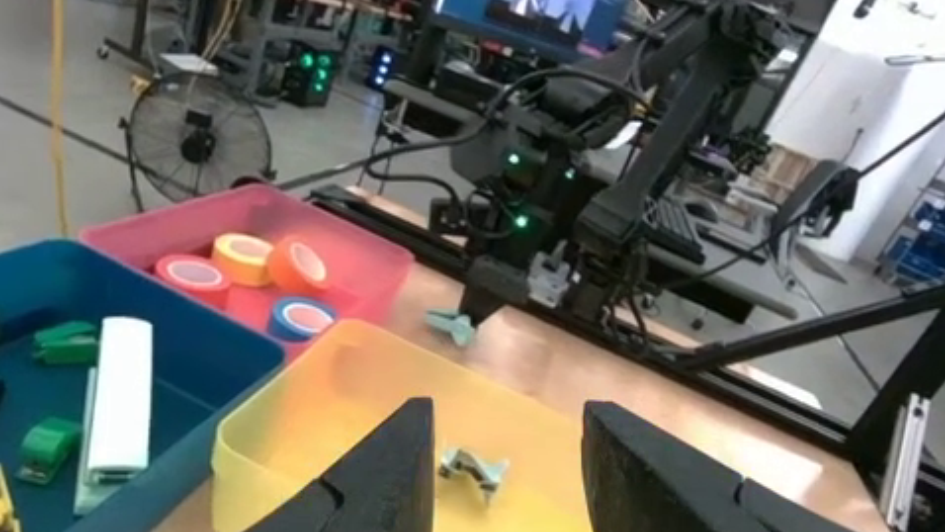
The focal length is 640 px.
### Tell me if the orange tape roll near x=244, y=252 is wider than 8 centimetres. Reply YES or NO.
NO

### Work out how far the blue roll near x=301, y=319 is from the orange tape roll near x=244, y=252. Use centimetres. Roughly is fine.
12 centimetres

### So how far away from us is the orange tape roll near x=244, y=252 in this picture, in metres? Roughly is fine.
0.60 metres

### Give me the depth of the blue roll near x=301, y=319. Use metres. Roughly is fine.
0.54 metres

